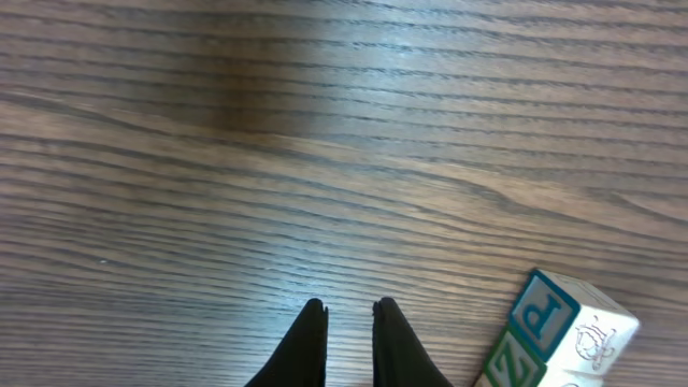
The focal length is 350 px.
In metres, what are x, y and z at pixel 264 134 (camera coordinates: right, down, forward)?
(-0.028, -0.021, 0.124)

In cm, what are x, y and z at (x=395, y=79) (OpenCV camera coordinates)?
(1.8, -4.1, 12.4)

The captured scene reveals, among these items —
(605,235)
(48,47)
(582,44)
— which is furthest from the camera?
(605,235)

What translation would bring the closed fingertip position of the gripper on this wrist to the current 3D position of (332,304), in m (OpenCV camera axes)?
(-0.004, 0.014, 0.057)

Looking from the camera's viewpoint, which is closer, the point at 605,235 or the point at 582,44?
the point at 582,44

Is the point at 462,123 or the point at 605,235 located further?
the point at 605,235

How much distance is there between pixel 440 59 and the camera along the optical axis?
12.4cm

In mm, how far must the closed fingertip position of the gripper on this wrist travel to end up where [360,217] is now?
51

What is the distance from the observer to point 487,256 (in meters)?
0.154

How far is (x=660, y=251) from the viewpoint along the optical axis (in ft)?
0.546

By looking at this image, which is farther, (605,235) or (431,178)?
(605,235)

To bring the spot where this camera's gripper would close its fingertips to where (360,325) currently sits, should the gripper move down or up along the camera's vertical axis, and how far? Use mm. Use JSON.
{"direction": "down", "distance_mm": 26}

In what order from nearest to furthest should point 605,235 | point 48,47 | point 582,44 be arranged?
point 48,47 → point 582,44 → point 605,235

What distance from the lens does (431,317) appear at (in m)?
0.162

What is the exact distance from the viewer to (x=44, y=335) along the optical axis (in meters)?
0.139

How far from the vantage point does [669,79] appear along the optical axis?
0.137m

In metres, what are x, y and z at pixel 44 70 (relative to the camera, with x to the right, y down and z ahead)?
(-0.095, -0.039, 0.109)

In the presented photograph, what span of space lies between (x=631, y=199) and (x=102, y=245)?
22.1 centimetres

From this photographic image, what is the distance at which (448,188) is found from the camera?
0.141m

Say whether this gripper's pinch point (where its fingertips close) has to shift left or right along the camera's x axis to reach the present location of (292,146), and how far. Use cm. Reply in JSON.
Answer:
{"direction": "left", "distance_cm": 1.8}

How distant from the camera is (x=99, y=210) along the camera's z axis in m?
0.125

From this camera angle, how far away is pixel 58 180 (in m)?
0.120

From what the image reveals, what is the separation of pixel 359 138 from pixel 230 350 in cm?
10.9

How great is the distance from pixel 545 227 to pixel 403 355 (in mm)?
118

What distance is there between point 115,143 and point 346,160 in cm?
8.0

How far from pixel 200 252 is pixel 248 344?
49 mm

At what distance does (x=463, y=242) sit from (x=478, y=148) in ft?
0.134
